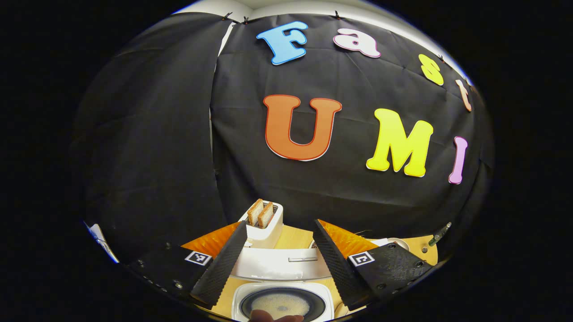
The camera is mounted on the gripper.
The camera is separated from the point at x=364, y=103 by 18.0 inches.
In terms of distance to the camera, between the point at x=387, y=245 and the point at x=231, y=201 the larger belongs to the point at x=231, y=201.
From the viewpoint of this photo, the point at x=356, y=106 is 18.6 inches away.
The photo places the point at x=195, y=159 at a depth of 21.5 inches.
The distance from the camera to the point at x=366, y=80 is 16.5 inches.
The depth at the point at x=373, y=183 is 20.7 inches.
